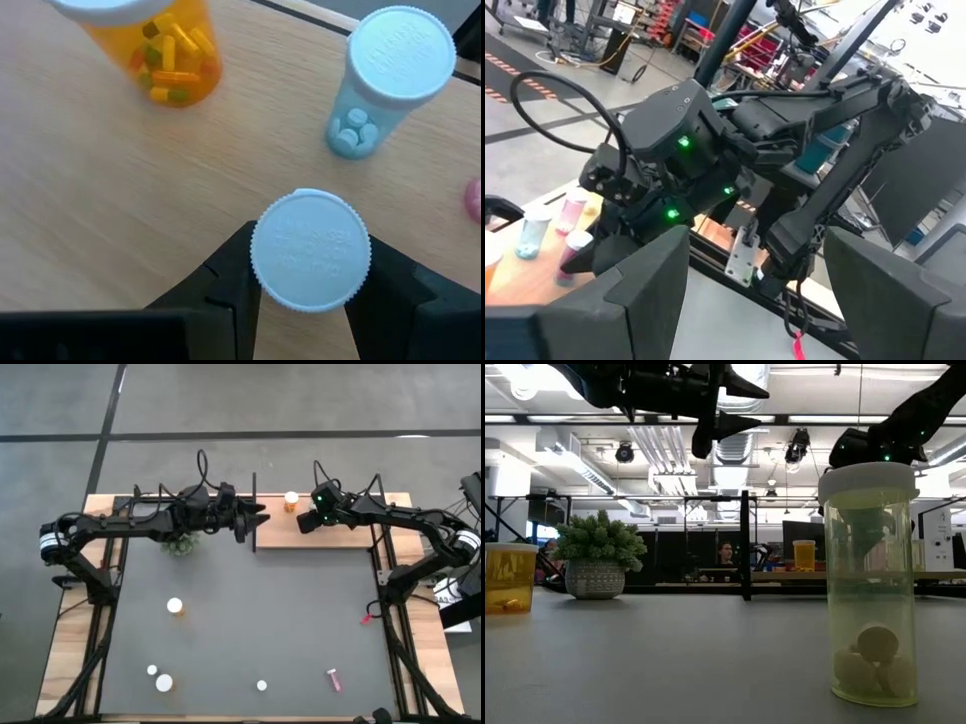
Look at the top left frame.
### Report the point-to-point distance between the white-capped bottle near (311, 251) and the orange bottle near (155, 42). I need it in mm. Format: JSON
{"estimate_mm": 79}

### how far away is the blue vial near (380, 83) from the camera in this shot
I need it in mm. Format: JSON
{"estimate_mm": 81}

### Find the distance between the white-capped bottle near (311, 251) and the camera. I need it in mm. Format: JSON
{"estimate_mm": 73}

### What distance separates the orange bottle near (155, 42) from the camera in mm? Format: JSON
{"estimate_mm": 108}

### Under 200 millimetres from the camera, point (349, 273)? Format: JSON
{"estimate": true}

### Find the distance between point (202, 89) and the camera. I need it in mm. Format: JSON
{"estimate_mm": 145}

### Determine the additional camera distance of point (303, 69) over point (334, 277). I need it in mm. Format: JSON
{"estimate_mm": 76}

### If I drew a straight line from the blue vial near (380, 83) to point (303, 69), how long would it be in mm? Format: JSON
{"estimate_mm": 72}

